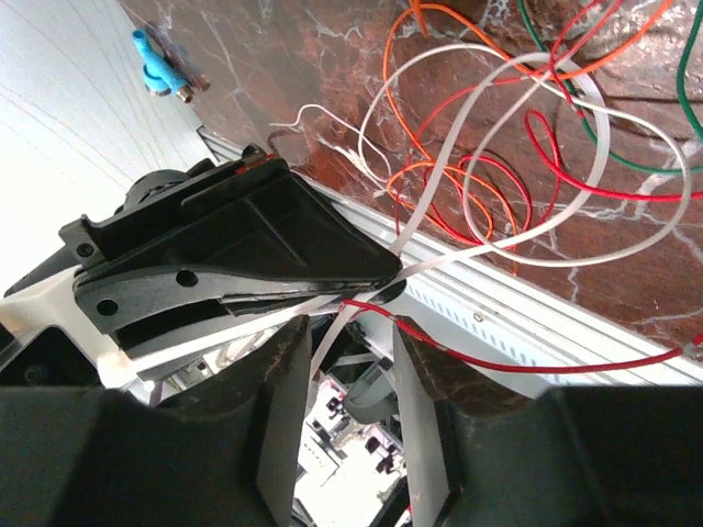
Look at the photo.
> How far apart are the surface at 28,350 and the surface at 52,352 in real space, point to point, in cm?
1cm
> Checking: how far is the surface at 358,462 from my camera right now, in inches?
126in
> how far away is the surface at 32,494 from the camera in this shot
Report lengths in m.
0.03m
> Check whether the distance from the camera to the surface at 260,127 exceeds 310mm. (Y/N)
Y
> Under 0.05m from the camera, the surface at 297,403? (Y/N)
N
